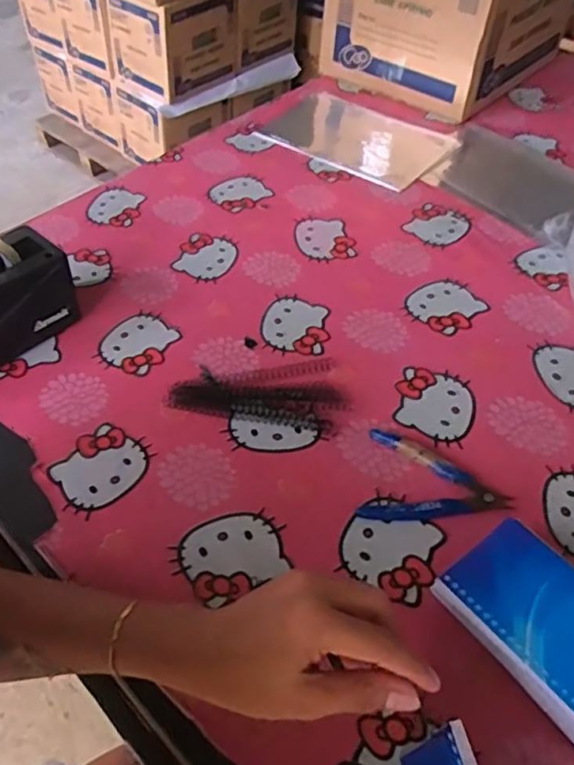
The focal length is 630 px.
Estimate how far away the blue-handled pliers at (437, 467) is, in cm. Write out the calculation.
Edges: (369, 431), (509, 507)
True span across the view: about 13.2 cm
Span in the image = sqrt((509 - 369)^2 + (507 - 431)^2) = 159 px
Distance = focal length * true span / span in the image = 630 * 13.2 / 159 = 52.3 cm
